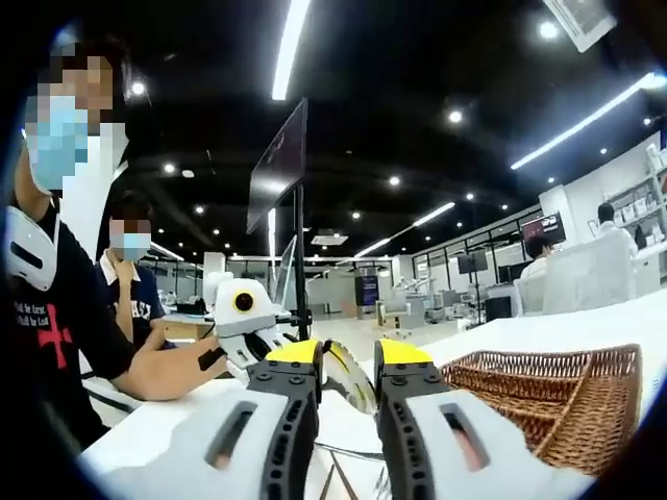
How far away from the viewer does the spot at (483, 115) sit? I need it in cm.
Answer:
I'd say 211.2 cm.
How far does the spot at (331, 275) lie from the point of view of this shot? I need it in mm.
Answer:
Around 5714 mm.
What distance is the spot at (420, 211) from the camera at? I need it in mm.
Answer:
About 4816 mm from the camera.
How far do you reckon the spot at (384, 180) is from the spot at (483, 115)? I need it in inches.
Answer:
Roughly 79.6 in.
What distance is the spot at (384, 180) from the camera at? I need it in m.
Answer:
3.681 m or so.
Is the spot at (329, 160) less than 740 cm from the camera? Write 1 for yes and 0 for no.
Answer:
1
